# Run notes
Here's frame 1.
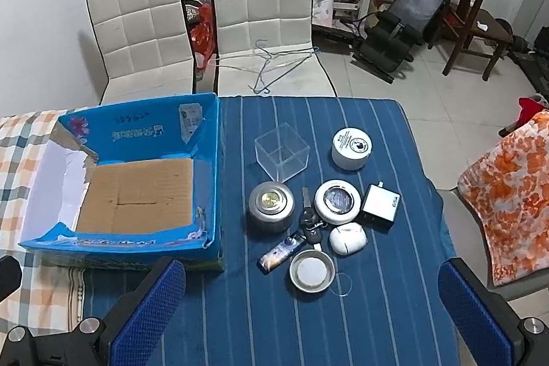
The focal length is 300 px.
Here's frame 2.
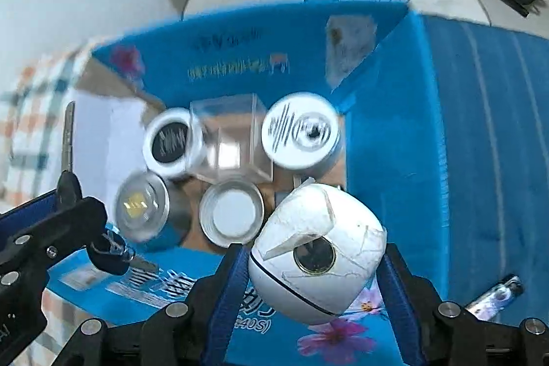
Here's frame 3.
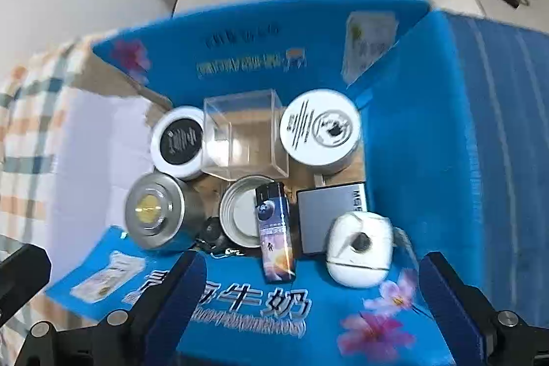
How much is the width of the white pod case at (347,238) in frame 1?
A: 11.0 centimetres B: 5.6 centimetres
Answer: B
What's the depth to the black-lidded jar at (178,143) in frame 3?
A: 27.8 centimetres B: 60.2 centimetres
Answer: A
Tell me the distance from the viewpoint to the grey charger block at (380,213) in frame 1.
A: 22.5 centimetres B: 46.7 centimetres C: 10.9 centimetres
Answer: B
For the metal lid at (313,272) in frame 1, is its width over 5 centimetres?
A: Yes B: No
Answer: A
